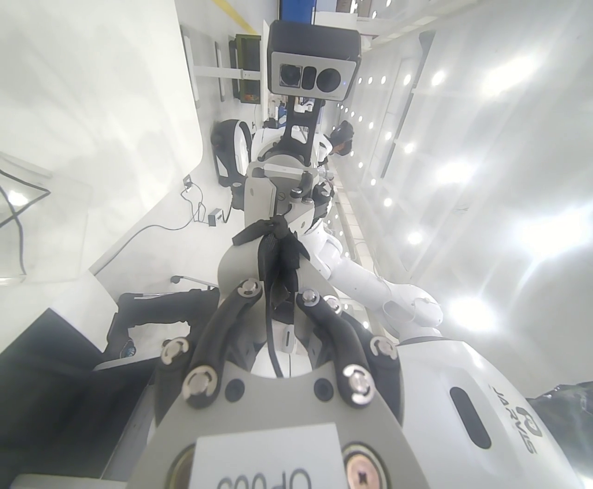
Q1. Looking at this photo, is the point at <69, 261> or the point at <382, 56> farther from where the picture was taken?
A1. The point at <382, 56>

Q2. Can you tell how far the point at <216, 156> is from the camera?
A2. 2.25 meters

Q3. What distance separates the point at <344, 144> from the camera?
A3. 2.27 meters

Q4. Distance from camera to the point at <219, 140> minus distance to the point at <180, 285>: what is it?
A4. 0.42 meters

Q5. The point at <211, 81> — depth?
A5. 2.05 meters

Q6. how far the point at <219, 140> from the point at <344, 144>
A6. 1.33 meters

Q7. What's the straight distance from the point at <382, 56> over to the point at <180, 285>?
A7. 7.22 meters

